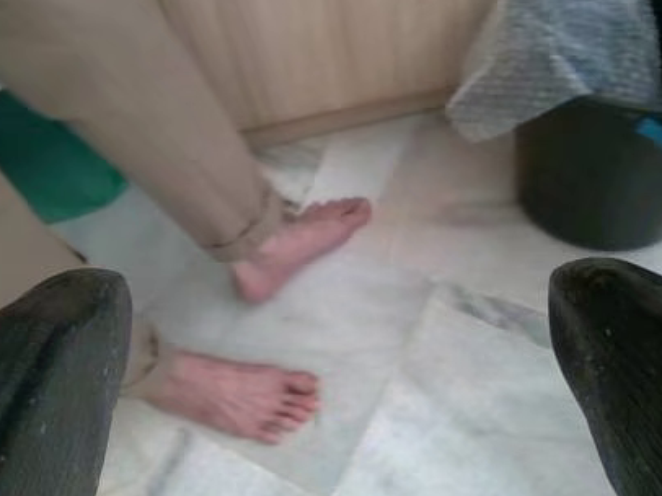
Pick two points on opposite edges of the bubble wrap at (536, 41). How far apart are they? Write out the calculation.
Real span: about 22.4 cm
Opposite edges: (470, 55), (652, 17)
Span in the image = sqrt((652 - 470)^2 + (55 - 17)^2) = 186 px
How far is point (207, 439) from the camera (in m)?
0.781
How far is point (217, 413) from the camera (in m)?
0.767
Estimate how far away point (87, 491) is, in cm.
8.7
